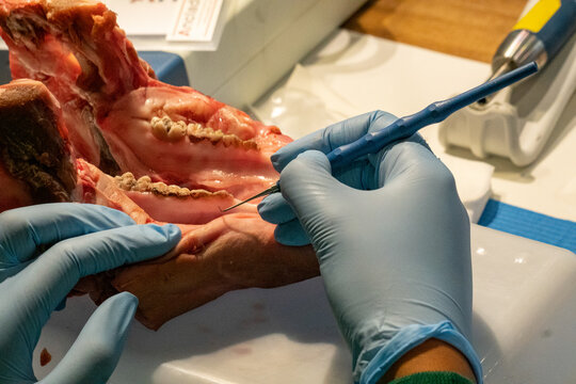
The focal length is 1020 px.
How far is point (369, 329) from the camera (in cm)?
44.2
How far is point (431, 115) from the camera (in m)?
0.471
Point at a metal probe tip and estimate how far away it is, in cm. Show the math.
Location: (255, 196)
Edge pixels: (222, 211), (278, 187)
Size in pixels = √((278 - 222)² + (211 - 187)²) = 61 px
Physical size ≈ 3.0 cm
Depth = focal length × physical size / size in pixels = 1020 × 3.0 / 61 = 50.2 cm
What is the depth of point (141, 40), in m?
0.690
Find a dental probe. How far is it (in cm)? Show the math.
Location: (412, 124)
Edge pixels: (224, 211), (536, 64)
Size in pixels = √((536 - 224)² + (211 - 64)²) = 345 px
Physical size ≈ 16.3 cm
Depth = focal length × physical size / size in pixels = 1020 × 16.3 / 345 = 48.2 cm
